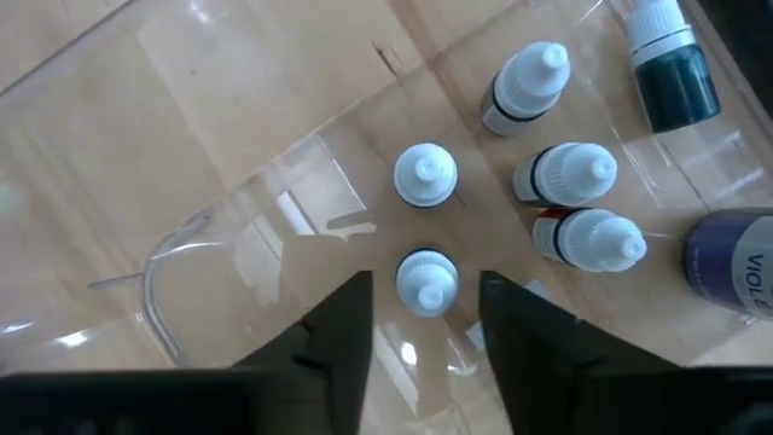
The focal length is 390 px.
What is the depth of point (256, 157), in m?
0.15
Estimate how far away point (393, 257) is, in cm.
14.7
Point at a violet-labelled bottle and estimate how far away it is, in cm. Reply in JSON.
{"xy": [731, 261], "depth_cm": 11.7}
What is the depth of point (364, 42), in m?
0.15
